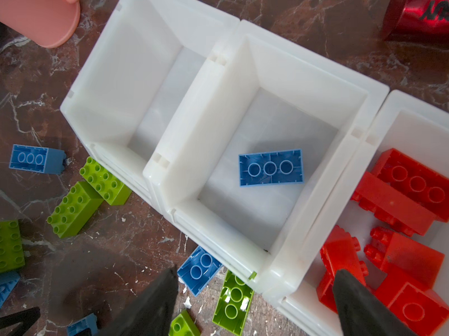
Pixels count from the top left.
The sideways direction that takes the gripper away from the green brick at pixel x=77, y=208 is right.
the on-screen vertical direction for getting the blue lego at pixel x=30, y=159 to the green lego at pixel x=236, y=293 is down
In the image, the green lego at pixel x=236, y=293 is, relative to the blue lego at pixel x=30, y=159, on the right.
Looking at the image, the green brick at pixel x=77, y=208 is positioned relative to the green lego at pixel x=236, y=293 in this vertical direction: up.
